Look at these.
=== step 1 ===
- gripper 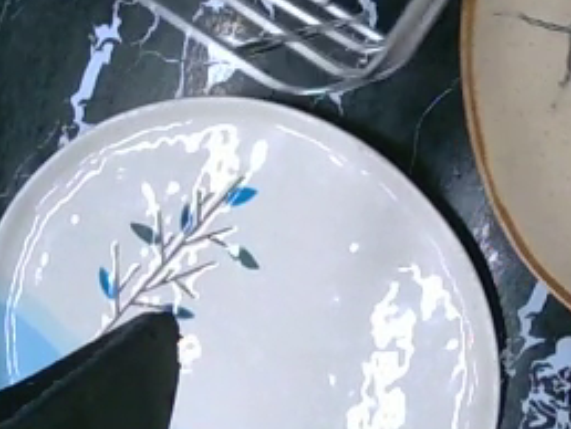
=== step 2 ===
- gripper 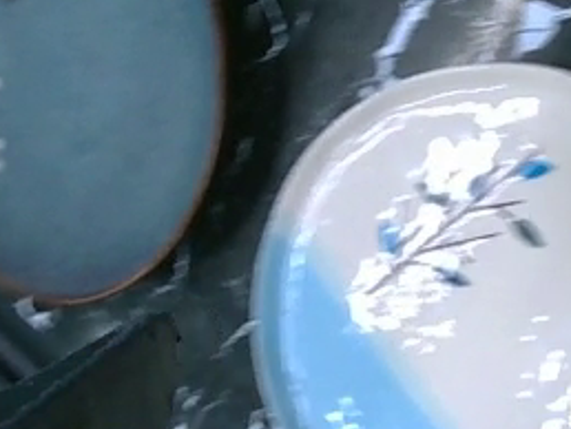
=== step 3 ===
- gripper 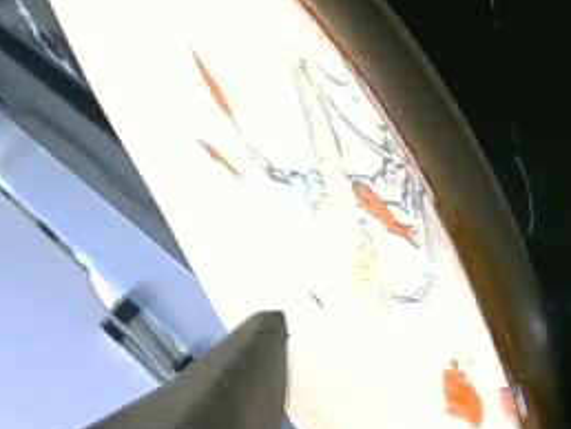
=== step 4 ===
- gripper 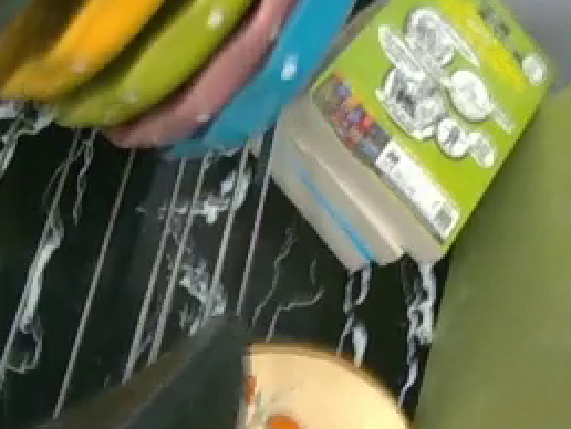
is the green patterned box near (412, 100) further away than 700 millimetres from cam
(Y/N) N
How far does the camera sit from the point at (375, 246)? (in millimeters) 541 millimetres
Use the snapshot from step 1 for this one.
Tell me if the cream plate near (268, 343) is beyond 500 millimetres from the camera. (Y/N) N
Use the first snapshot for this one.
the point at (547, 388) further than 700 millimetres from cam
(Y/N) N
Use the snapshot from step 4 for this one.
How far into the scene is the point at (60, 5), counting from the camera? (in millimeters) 369 millimetres
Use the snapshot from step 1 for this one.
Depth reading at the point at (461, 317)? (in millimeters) 306 millimetres
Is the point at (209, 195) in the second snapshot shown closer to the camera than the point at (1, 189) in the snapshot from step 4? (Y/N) Y
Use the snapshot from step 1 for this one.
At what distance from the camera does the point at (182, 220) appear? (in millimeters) 338 millimetres
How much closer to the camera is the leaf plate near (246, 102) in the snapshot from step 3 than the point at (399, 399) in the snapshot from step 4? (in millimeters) 350 millimetres
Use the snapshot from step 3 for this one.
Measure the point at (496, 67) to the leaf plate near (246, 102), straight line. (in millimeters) 74 millimetres
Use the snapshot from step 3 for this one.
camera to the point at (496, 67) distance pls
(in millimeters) 149 millimetres
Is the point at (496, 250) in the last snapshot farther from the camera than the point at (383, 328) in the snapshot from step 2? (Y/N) Y
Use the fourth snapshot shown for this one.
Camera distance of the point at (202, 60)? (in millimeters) 380 millimetres
